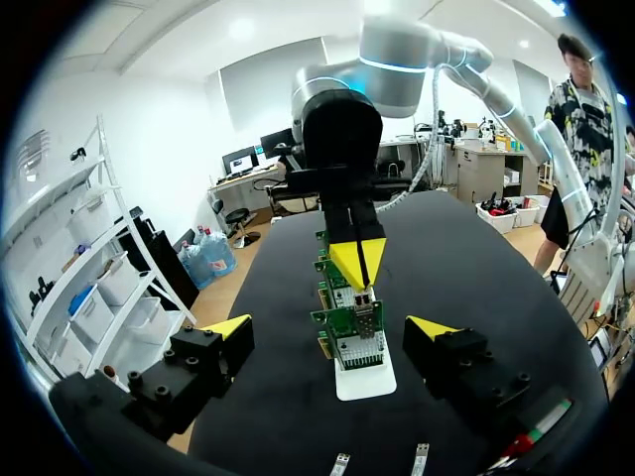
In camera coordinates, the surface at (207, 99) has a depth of 236.1 centimetres.
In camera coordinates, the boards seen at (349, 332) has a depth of 19.2 centimetres.
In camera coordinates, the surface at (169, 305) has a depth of 132.4 centimetres.
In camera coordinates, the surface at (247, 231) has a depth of 267.3 centimetres.
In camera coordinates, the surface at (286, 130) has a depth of 254.2 centimetres.
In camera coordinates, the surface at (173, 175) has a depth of 181.1 centimetres.
